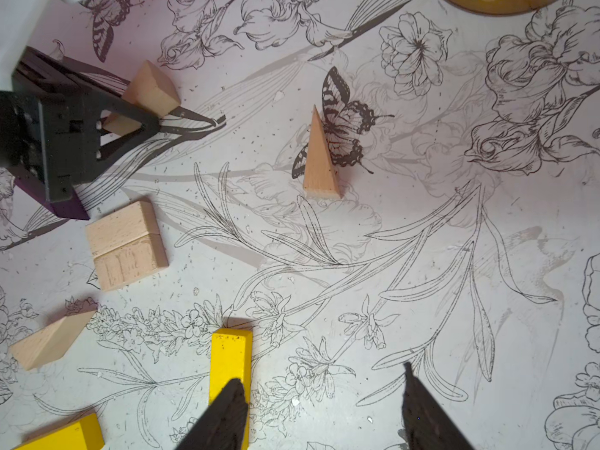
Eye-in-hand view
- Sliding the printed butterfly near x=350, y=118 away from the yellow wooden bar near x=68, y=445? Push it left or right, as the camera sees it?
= right
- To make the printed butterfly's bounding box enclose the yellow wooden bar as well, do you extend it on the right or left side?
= left
